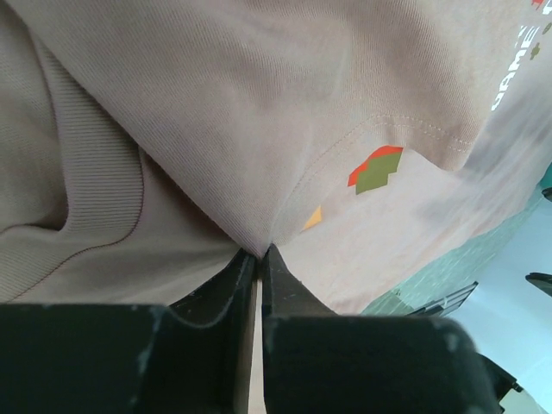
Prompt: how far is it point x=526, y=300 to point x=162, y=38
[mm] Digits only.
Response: 832

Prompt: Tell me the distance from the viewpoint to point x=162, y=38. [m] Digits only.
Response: 0.083

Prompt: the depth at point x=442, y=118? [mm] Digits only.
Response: 138

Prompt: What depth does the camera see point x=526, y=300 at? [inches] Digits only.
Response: 26.6

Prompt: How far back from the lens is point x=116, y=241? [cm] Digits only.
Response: 11.5

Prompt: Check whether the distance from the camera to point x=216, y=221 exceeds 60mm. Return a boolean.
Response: True

